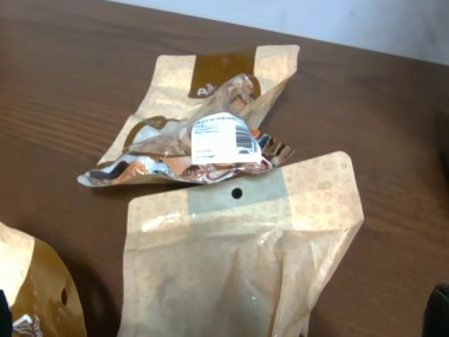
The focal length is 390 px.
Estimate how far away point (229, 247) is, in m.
0.215
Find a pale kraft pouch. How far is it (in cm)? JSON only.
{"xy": [232, 258], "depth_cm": 20.8}
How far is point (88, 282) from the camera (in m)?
0.240
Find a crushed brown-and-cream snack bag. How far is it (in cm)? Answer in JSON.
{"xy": [190, 140], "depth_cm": 28.5}
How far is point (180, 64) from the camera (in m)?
0.427
